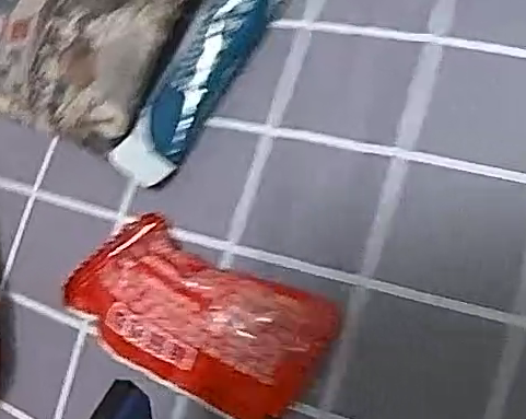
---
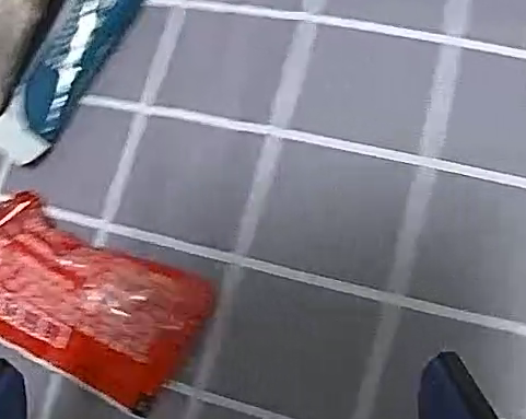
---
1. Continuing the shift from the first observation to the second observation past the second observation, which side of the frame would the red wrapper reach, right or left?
left
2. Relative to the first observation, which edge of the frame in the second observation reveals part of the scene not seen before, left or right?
right
